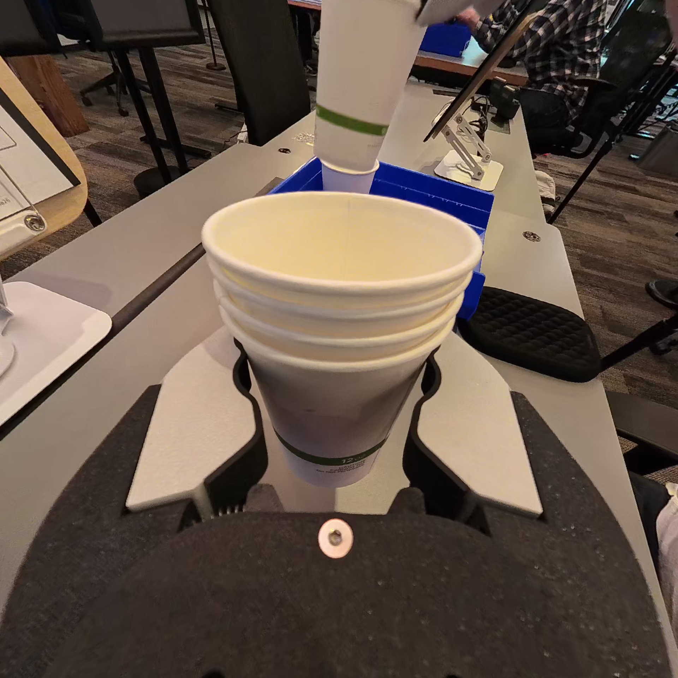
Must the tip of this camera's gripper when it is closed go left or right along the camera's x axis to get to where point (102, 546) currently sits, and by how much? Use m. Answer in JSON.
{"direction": "left", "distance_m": 0.042}

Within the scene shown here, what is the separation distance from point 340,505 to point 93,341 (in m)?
0.32

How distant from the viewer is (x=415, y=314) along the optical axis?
0.07 metres

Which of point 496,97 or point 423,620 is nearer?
point 423,620

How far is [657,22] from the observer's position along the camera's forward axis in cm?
148.5

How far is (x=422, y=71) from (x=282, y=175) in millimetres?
1449

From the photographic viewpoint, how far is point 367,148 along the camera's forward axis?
0.857 feet

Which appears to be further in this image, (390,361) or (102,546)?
(390,361)

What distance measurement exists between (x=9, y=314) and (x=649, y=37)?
2759 millimetres

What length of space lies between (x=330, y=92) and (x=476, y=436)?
277mm

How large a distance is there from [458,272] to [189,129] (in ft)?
10.62

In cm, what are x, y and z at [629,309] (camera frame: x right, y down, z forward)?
(162.0, -16.4, 158.4)

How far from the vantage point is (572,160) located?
2991mm

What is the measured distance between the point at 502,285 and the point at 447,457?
1.583 ft

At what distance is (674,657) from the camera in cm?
21.4

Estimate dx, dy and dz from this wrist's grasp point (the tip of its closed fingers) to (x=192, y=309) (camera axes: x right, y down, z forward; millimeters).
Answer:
(-186, -30, 220)

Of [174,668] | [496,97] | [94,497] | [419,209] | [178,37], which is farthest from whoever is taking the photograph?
[496,97]

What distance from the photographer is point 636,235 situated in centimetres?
212.8

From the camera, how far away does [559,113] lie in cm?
146.4

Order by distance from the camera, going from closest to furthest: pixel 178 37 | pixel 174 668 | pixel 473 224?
1. pixel 174 668
2. pixel 473 224
3. pixel 178 37

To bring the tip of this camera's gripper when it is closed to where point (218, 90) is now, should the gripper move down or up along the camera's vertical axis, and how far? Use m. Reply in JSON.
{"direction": "up", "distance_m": 2.753}

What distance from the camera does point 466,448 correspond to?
7.0cm

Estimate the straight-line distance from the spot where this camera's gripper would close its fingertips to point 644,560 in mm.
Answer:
354

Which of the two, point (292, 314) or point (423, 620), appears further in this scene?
point (292, 314)

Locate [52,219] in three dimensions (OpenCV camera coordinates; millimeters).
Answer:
(-246, -102, 244)

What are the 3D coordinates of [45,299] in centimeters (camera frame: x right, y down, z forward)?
(-35.4, -4.7, 34.3)

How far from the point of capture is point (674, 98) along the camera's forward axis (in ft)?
11.46
